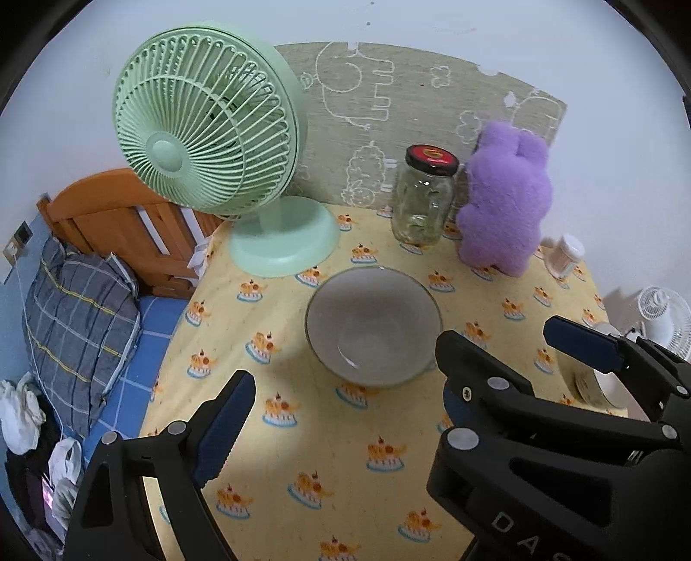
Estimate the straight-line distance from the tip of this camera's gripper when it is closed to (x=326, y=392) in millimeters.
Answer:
151

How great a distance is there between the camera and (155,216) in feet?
1.57

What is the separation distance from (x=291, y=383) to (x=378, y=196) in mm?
332

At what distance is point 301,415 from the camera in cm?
25.1

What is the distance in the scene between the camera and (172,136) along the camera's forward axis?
0.14 metres

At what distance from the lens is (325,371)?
0.28 m

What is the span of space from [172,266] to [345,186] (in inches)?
21.83

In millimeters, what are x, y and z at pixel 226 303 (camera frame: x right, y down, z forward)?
(-158, 3, 322)

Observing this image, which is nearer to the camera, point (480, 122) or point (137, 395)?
point (480, 122)

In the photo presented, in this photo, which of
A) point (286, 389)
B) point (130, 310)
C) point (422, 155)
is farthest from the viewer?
point (130, 310)

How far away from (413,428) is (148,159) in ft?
1.20

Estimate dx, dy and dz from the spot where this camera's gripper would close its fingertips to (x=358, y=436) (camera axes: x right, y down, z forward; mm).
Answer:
(11, 100, 110)

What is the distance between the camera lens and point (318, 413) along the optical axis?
25.3 cm

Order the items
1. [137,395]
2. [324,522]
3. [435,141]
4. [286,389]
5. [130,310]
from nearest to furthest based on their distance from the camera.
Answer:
[324,522] < [286,389] < [435,141] < [137,395] < [130,310]

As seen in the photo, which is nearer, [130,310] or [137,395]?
[137,395]

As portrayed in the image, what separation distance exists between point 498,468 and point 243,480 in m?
0.26

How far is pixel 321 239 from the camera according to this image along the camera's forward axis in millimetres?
369

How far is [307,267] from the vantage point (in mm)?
358

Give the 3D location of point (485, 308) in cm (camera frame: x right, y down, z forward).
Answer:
(18.8, 1.0, 32.9)

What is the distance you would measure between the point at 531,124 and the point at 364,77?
25.3cm

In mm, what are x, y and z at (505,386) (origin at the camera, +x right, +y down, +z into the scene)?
(48, 26, 67)

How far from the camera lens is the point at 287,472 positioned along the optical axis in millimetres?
216

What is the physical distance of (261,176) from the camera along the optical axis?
0.646ft

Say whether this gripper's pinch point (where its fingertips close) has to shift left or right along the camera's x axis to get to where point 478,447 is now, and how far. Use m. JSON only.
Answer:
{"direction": "right", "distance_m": 0.030}

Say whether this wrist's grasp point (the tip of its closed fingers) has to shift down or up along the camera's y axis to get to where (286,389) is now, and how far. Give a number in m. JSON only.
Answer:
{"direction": "down", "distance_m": 0.059}

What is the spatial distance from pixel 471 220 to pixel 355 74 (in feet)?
0.86
